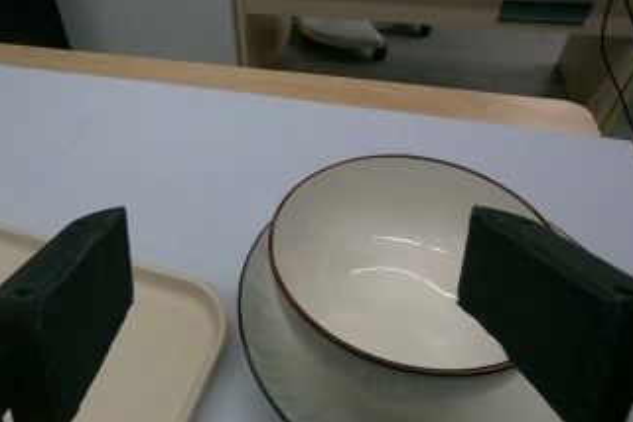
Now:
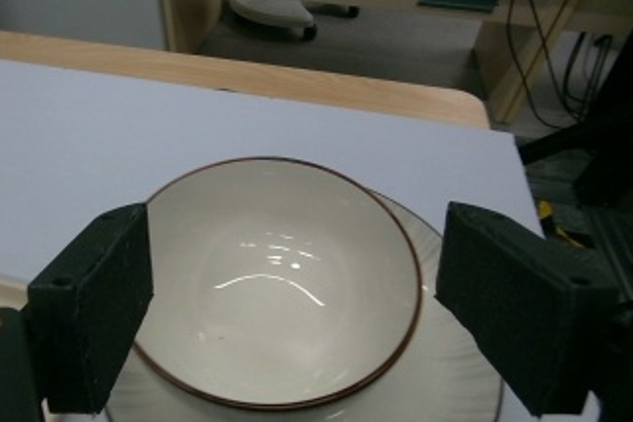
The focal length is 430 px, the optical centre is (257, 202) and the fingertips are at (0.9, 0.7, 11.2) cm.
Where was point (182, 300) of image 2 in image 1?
[312, 288]
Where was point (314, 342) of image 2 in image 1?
[448, 332]
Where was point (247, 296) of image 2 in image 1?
[375, 287]
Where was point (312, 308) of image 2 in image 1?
[442, 301]
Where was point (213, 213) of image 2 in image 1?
[345, 207]
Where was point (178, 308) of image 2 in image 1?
[308, 295]
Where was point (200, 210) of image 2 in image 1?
[333, 203]
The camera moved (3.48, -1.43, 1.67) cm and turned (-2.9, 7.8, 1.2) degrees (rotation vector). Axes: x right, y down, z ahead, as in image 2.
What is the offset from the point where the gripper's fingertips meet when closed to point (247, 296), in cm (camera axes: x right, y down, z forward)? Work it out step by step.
Match in image 1: (375, 287)
Lens distortion: small
With the camera's turn undone = (375, 287) rotated by (2.9, -7.8, -1.2) degrees = (315, 261)
Parallax in x = 315 − 247 = 68 px
Pixels from centre = 315 − 257 = 58 px
Depth = (focal length × move right − pixels from centre × move ahead) ÷ parallax = (430 × 3.48 − 58 × 1.67) ÷ 68 = (1496.4 − 96.86) ÷ 68 = 1399.54 ÷ 68 = 20.6 cm
Right of the camera = (x − centre x) × depth ÷ focal length = (247 − 257) × 20.6 ÷ 430 = -0.5 cm
Down from the camera = (y − centre y) × depth ÷ focal length = (296 − 202) × 20.6 ÷ 430 = 4.5 cm
Offset = (right, down, depth) − fingertips = (-0.5, 4.5, 20.6) − (0.9, 0.7, 11.2) = (-1.4, 3.8, 9.4) cm
Between the fingers? no
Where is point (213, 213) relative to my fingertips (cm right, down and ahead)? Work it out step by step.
Match in image 1: (345, 207)
Lens distortion: small
With the camera's turn undone = (345, 207) rotated by (2.9, -7.8, -1.2) degrees = (285, 184)
Parallax in x = 285 − 213 = 72 px
Pixels from centre = 285 − 257 = 28 px
Depth = (focal length × move right − pixels from centre × move ahead) ÷ parallax = (430 × 3.48 − 28 × 1.67) ÷ 72 = (1496.4 − 46.76) ÷ 72 = 1449.64 ÷ 72 = 20.1 cm
Right of the camera = (x − centre x) × depth ÷ focal length = (213 − 257) × 20.1 ÷ 430 = -2.1 cm
Down from the camera = (y − centre y) × depth ÷ focal length = (213 − 202) × 20.1 ÷ 430 = 0.5 cm
Offset = (right, down, depth) − fingertips = (-2.1, 0.5, 20.1) − (0.9, 0.7, 11.2) = (-3.0, -0.2, 8.9) cm
Between the fingers? no
